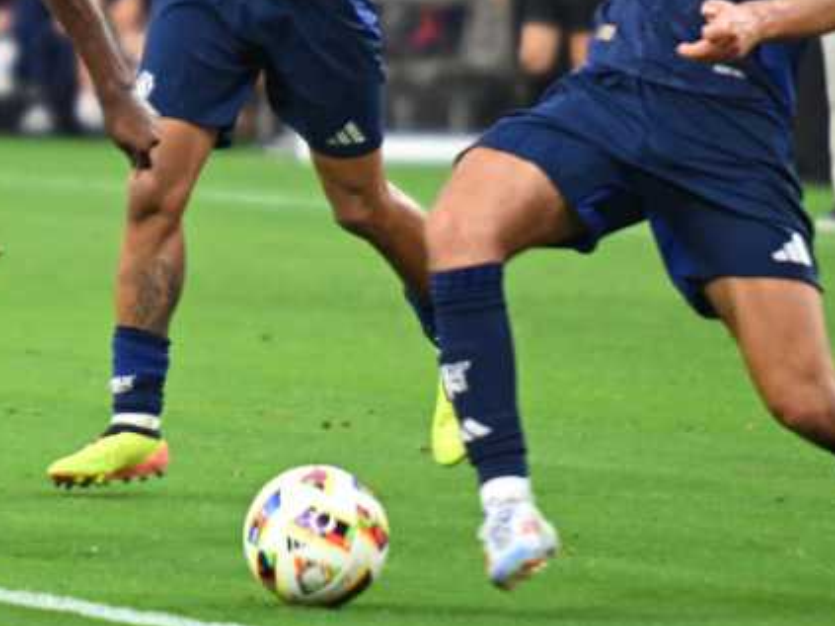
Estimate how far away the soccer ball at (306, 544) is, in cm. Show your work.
Edges: (241, 535), (390, 535)
Physical size ≈ 30.9 cm
Apparent size = 390 - 241 = 149 px
Focal length ≈ 7460 px
Distance from the camera = focal length · physical size / apparent size = 7460 · 30.9 / 149 = 1547.1 cm
